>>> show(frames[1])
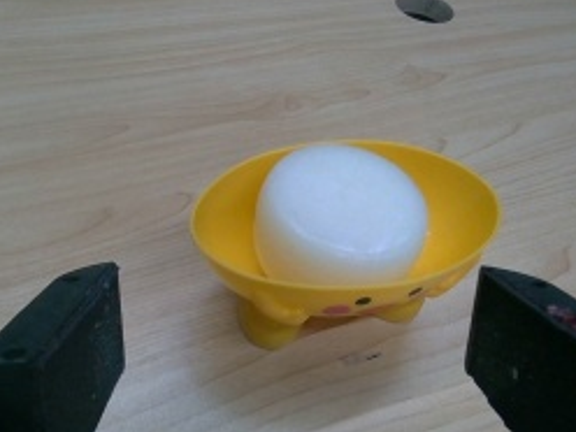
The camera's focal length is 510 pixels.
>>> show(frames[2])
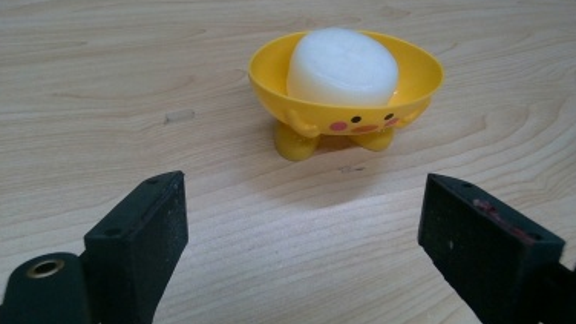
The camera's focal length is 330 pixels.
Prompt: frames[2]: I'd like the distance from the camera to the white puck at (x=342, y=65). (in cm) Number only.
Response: 18.9

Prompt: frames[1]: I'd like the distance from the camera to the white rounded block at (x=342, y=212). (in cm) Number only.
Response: 18.2

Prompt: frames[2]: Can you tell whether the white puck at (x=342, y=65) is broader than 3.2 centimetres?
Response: Yes.

